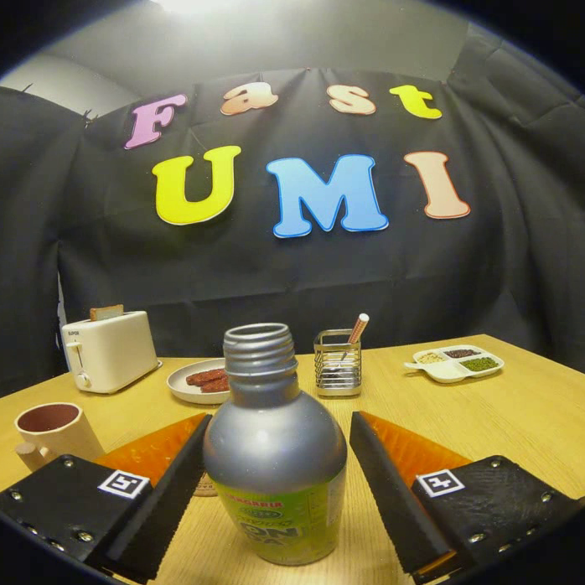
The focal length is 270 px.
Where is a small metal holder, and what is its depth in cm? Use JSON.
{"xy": [336, 359], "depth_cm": 39.8}
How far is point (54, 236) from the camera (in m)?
0.824
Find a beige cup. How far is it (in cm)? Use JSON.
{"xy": [57, 417], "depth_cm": 17.9}
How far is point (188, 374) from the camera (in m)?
0.494
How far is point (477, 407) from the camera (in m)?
0.270
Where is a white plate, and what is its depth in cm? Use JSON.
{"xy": [183, 390], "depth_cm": 41.6}
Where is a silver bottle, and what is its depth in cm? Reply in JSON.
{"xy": [273, 437], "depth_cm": 9.8}
